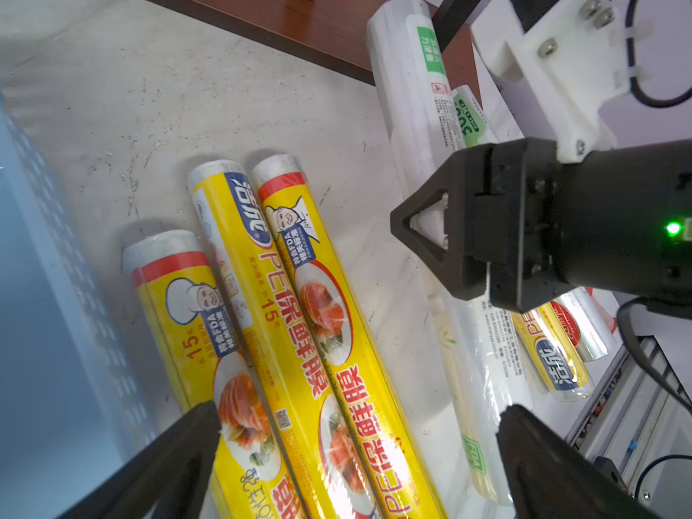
How far must the arm move sideways so the gripper is aligned with the light-blue basket seen at <54, 420>, in centimetres? Positive means right. -16.7
in gripper frame, up/down to the light-blue basket seen at <54, 420>, in centimetres? Use signs: + is down. 5.7
How far does the hand have to reach forward to get level with the light-blue basket seen at <54, 420>, in centimetres? 4.0
